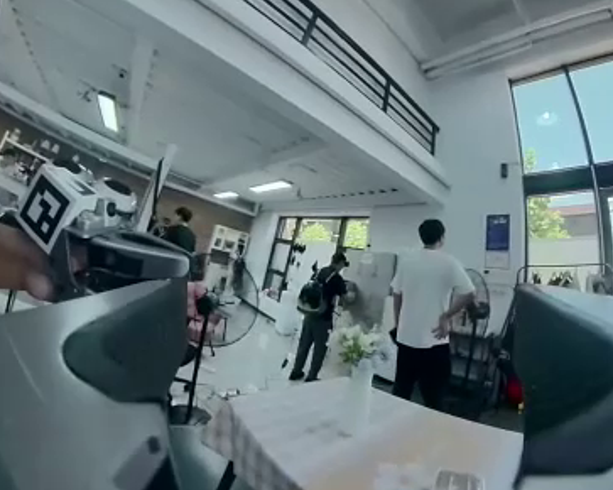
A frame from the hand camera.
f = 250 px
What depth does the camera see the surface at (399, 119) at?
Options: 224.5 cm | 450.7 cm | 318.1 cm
318.1 cm
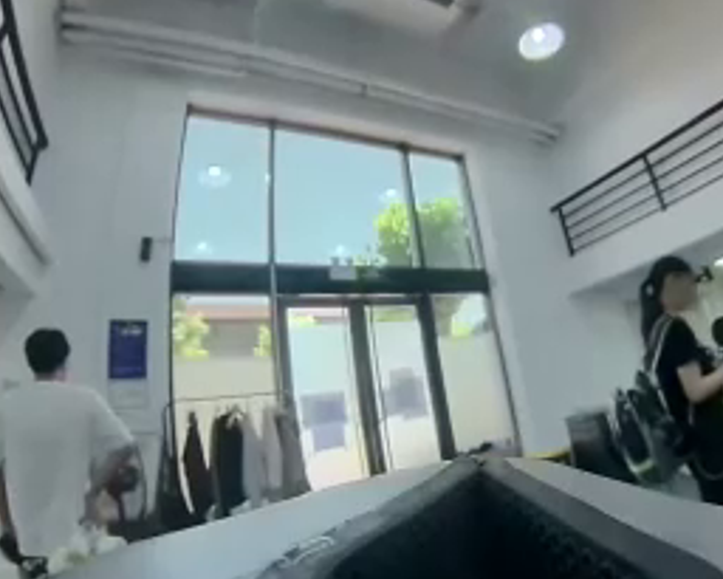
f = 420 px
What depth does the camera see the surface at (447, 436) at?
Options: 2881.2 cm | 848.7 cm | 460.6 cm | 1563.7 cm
460.6 cm
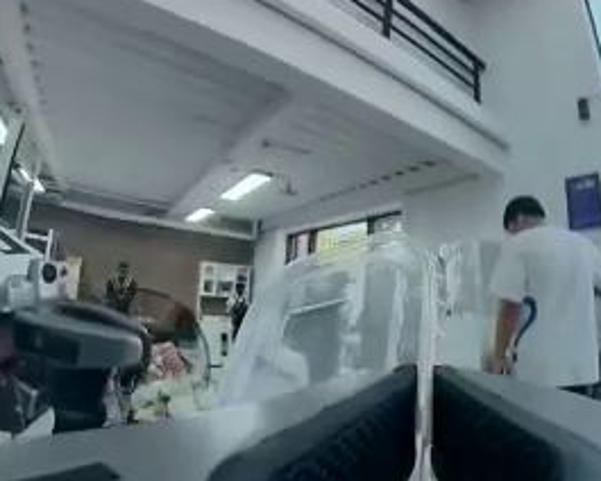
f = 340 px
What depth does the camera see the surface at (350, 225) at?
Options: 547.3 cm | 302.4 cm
547.3 cm
